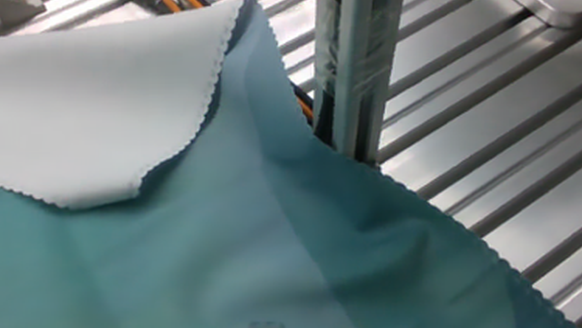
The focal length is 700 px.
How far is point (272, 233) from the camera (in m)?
0.443
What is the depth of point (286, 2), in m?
0.571
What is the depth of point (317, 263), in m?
0.429
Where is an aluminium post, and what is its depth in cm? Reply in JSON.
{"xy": [363, 19], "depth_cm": 32.1}
